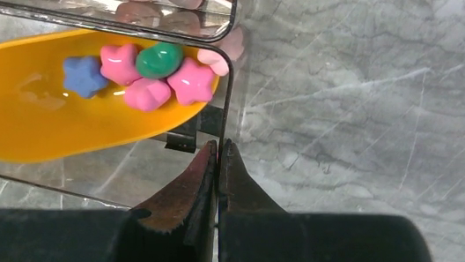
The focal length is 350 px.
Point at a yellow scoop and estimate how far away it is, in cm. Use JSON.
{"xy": [9, 108], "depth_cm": 16.4}
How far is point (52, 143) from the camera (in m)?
0.17
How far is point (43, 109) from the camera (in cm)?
17.6
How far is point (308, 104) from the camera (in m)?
0.18
